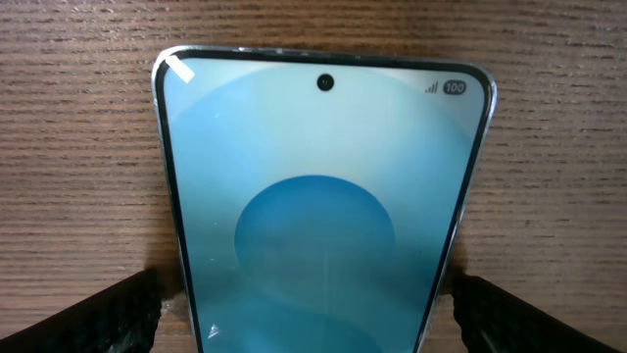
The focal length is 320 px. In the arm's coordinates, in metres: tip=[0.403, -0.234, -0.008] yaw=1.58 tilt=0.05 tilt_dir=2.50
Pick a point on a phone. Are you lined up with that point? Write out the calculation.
Phone: at (320, 141)
Going straight down, the gripper lands at: (311, 289)
Gap right in the image ~ 0.001 m
Gap up in the image ~ 0.048 m
Image right, in the arm's axes = (cos(yaw), sin(yaw)) = (cos(1.58), sin(1.58)) = (-0.009, 1.000)
Image up, in the arm's axes = (-sin(yaw), cos(yaw)) = (-1.000, -0.009)
Move = gap right * image right + gap up * image up = 0.001 * (-0.009, 1.000) + 0.048 * (-1.000, -0.009) = (-0.048, 0.001) m
Target = tip + move = (0.403, -0.234) + (-0.048, 0.001) = (0.355, -0.233) m
Distance to move = sqrt((-0.048)**2 + 0.001**2) = 0.048 m
Lined up (within 0.02 m)? 0.048 >= 0.02, so no
